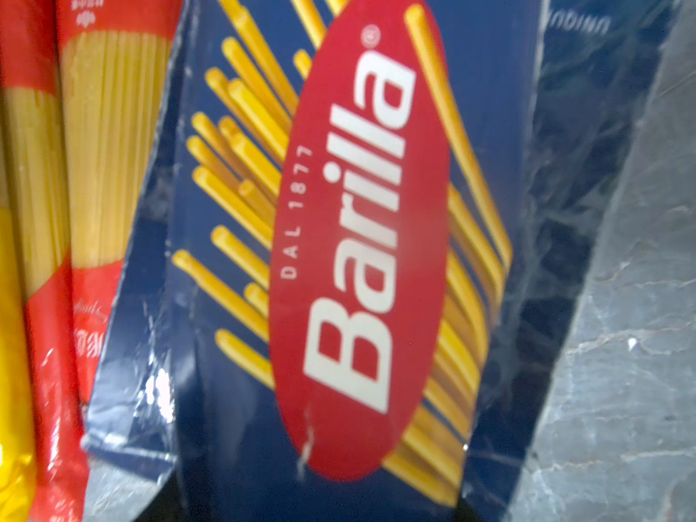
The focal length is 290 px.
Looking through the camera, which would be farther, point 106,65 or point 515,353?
point 106,65

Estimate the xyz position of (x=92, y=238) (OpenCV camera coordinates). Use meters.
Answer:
(-0.127, -0.011, 0.131)

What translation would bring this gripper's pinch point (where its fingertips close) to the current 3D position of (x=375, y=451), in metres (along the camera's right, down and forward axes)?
(0.016, -0.019, -0.042)

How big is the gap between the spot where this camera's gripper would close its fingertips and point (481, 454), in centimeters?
5.2

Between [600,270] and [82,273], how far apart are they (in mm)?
291

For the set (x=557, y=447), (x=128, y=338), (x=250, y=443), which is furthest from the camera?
(x=557, y=447)

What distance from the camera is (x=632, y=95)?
0.095 meters

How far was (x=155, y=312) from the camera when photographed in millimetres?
83

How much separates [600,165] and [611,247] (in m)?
0.133

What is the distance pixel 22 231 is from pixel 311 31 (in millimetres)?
167

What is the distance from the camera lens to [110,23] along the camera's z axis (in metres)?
0.130

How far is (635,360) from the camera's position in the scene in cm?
20.4

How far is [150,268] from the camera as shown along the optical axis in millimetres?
79

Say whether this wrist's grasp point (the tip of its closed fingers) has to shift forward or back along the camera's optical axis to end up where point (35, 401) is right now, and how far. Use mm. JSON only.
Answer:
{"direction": "forward", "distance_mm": 33}

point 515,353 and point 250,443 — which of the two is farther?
point 515,353

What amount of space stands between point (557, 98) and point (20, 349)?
23.5 centimetres

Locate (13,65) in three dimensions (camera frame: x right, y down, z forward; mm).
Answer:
(-163, -89, 123)

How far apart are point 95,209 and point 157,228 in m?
0.089

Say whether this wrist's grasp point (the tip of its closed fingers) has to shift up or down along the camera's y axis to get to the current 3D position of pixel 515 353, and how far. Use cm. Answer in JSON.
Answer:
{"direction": "up", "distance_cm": 2.4}

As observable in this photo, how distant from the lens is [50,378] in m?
0.130

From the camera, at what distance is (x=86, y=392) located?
0.132 meters

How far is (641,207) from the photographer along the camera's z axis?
197 mm

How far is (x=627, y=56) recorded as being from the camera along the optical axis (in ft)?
0.309

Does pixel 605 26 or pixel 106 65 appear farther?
pixel 106 65

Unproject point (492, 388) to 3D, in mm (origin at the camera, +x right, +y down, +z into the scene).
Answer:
(44, 37, 97)

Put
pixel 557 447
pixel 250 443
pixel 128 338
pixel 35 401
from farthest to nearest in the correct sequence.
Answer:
pixel 557 447
pixel 35 401
pixel 128 338
pixel 250 443

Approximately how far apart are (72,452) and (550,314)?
22.4 centimetres
